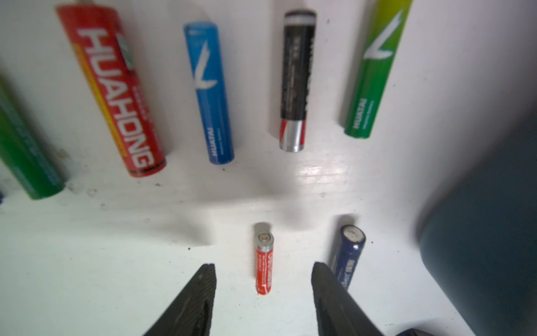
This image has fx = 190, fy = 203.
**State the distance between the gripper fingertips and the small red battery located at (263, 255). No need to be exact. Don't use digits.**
Nine millimetres

